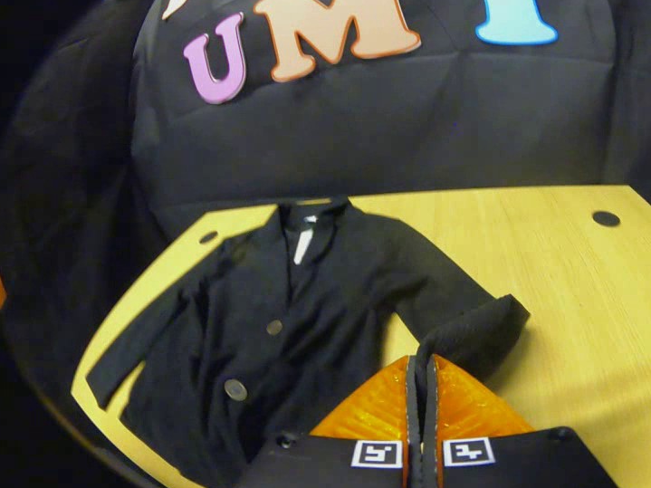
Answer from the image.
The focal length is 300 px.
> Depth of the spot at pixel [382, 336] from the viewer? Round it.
29 cm
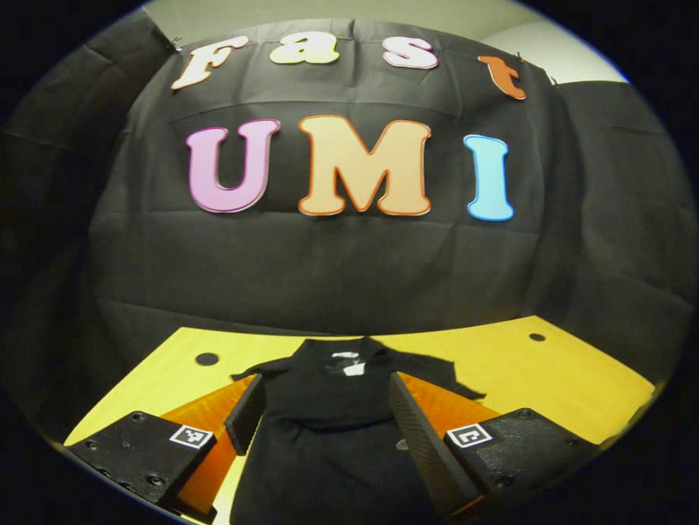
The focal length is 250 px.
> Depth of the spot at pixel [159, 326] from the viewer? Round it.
57 cm
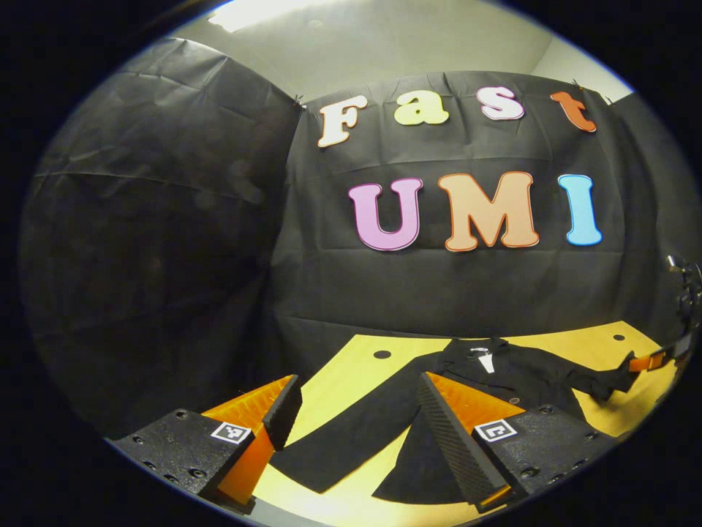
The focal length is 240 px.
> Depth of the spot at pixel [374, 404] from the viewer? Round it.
37 cm
